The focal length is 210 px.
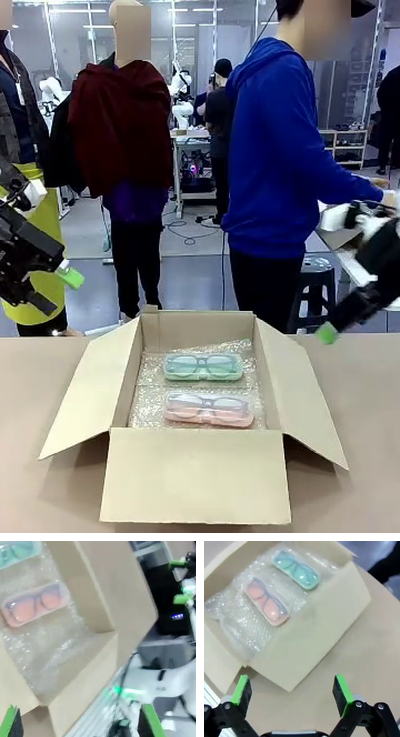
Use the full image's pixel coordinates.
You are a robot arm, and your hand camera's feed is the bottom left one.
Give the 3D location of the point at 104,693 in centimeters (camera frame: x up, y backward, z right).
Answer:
(-22.0, -83.9, 3.0)

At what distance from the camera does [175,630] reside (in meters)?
2.823

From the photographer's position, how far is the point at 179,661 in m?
2.647

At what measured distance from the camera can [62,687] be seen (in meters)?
0.354

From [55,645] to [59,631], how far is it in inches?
1.35

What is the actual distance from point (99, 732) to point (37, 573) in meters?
0.641

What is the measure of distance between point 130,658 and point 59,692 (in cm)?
68.1

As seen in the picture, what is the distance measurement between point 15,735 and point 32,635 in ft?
1.044

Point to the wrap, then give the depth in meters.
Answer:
(41,656), 0.436 meters

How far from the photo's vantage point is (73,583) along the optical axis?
48.2cm

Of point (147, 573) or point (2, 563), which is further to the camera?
point (147, 573)

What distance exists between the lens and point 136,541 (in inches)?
99.43

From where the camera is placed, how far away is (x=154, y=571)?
8.187ft

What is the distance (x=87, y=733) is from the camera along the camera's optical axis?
2.429 feet

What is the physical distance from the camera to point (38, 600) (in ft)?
1.443

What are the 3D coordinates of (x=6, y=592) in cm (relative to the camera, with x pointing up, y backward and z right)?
(9.5, -38.7, -17.9)

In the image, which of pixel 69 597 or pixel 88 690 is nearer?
pixel 88 690

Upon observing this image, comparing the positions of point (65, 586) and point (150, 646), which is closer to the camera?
point (65, 586)
